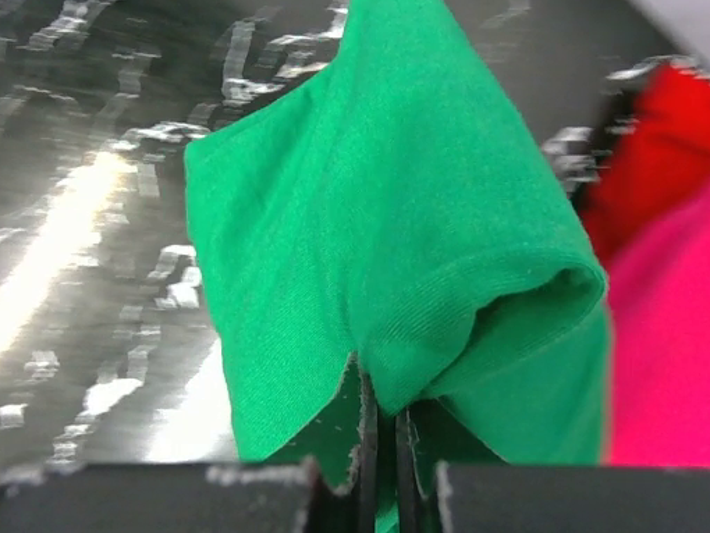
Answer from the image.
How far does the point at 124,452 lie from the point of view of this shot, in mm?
309 mm

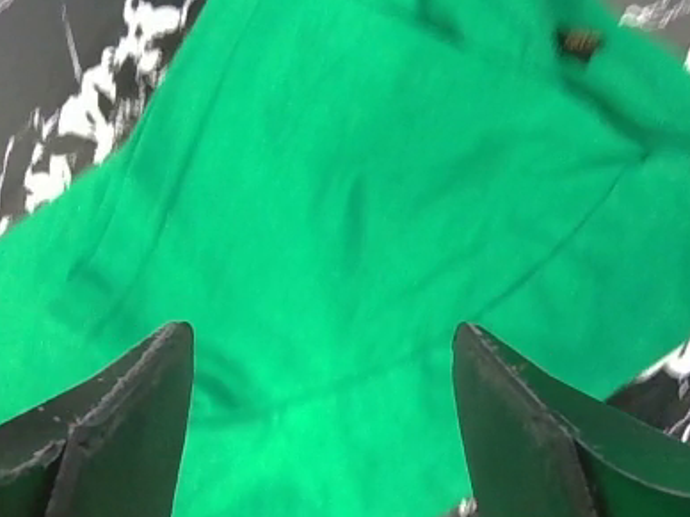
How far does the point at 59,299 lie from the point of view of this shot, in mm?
284 mm

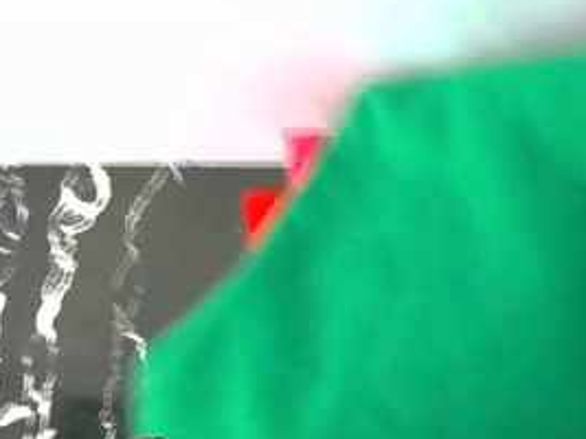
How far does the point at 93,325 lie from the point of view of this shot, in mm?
419 mm

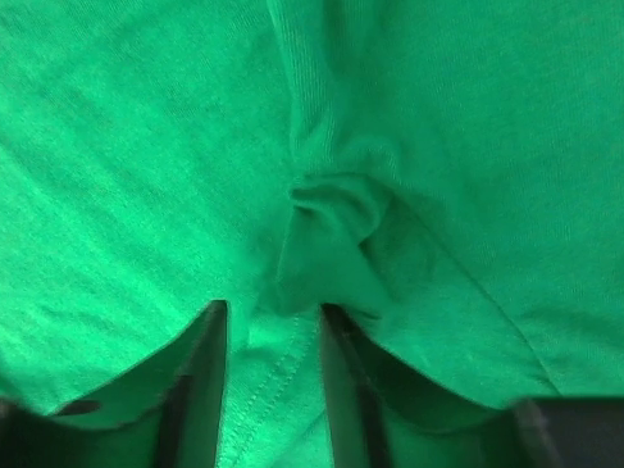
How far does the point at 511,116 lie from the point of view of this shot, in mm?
127 mm

